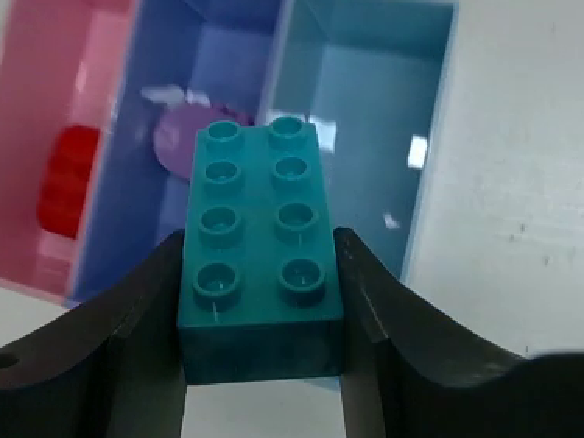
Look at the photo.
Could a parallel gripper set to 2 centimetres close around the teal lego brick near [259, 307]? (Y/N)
N
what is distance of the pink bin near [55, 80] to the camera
I'd estimate 35.5 centimetres.
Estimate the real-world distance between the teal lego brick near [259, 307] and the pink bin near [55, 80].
Estimated: 28.2 centimetres.
